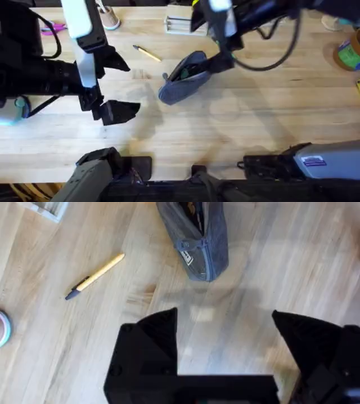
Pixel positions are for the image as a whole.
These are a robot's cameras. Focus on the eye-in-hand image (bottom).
> Which one is closer to the lens, point (x=300, y=238) or the bag @ (x=197, y=235), in this image?
bag @ (x=197, y=235)
> Give me the range from the camera to point (x=101, y=394). [millimeters] Just the number.
397
> Checking: how far is point (x=40, y=264) from my camera right now in millimeters? Just the number.
425
> I need to know: is point (x=12, y=221) over 200 mm from the camera? (Y/N)
Y
> Range to point (x=96, y=359) in millimeters? Just the number.
400
> How far apart are point (x=101, y=394) and point (x=96, y=359) in real space, point to point in millimeters? Just the number.
69
> is point (x=244, y=325) closer than 500 mm to the camera
(Y/N)
Y
> Quick one: depth of point (x=246, y=296) in millimeters? Just the number.
368
